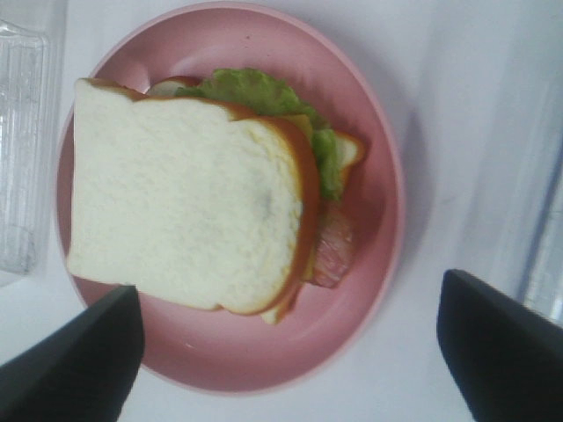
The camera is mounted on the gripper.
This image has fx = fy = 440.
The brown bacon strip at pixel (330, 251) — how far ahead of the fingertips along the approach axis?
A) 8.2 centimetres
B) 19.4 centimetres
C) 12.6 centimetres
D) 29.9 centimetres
A
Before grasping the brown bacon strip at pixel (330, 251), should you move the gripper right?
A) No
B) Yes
B
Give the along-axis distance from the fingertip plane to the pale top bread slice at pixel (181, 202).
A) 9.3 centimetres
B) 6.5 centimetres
A
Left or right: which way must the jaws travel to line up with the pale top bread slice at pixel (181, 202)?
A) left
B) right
A
